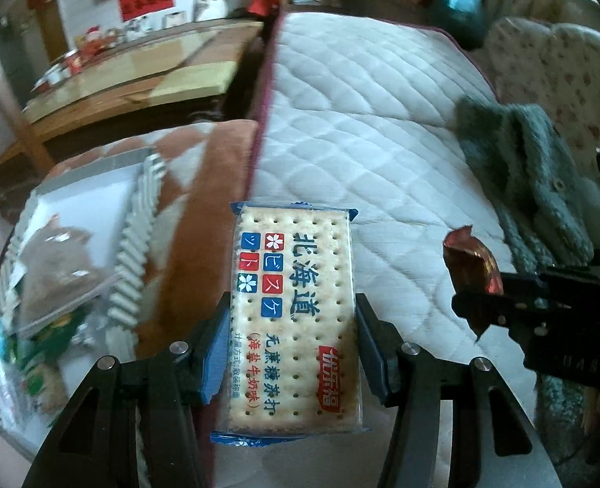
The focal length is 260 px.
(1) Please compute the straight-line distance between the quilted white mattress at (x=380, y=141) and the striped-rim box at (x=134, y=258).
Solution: It comes to 13.7 in.
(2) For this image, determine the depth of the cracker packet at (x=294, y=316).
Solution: Somewhere near 4.2 in.
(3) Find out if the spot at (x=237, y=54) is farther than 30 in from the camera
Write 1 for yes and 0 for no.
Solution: 0
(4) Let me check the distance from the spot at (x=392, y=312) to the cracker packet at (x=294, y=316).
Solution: I get 5.3 in.
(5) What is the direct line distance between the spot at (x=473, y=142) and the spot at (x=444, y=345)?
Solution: They're about 15.3 in apart.
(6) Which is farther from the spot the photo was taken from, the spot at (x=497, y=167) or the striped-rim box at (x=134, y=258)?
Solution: The spot at (x=497, y=167).
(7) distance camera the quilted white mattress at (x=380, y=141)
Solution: The quilted white mattress at (x=380, y=141) sits about 13.7 in away.
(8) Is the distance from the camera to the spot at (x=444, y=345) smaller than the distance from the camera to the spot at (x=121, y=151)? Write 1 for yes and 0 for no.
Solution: 1
